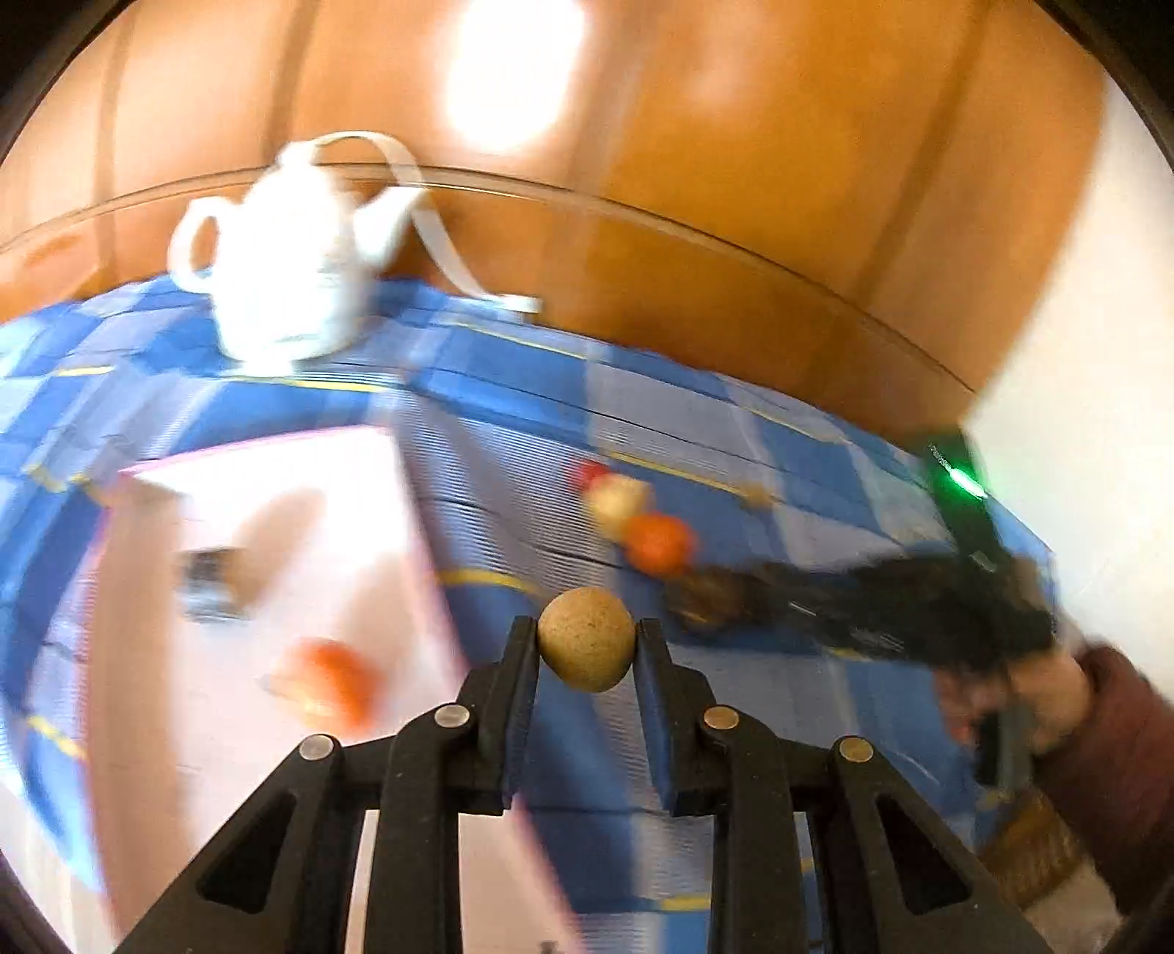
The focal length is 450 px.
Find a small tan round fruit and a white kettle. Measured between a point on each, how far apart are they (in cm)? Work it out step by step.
Small tan round fruit: pixel (585, 627), depth ≈ 10.7 cm
White kettle: pixel (299, 253), depth ≈ 25.4 cm
Gap across the image ≈ 31.6 cm
Depth gap = 25.4 - 10.7 = 14.7 cm
Straight-line distance = √(gap across the image² + depth gap²) = √(31.6² + 14.7²) = 34.9 cm
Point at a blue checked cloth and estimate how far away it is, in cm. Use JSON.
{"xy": [495, 405], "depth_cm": 34.8}
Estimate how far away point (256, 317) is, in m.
0.27
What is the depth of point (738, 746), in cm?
6.9
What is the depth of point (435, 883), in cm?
4.0
